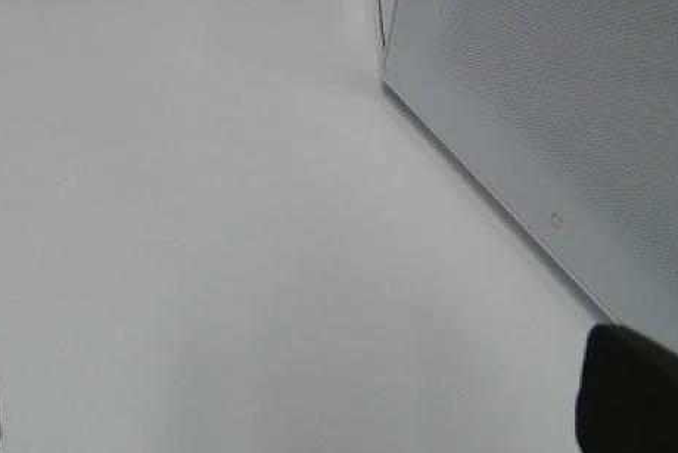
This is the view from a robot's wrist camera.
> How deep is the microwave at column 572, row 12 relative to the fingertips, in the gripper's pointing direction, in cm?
roughly 24.8 cm
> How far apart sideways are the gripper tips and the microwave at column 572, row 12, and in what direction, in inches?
right: 5.4 in
